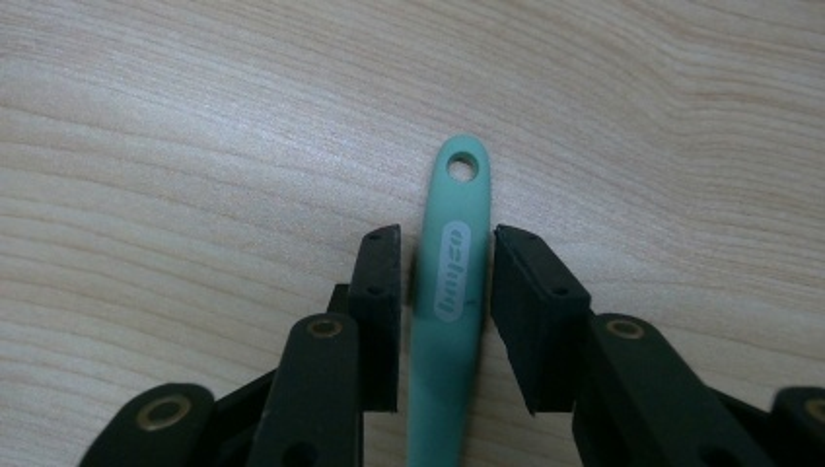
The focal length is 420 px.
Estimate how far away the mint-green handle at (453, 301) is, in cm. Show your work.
Actual size ~ 1.5 cm
Edges: (414, 298), (482, 304)
Size in pixels = sqrt((482 - 414)**2 + (304 - 298)**2) = 68 px
Depth = focal length * actual size / size in pixels = 420 * 1.5 / 68 = 9.3 cm
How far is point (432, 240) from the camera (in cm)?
9.2
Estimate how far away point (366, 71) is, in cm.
11.6
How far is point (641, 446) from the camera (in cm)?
4.9
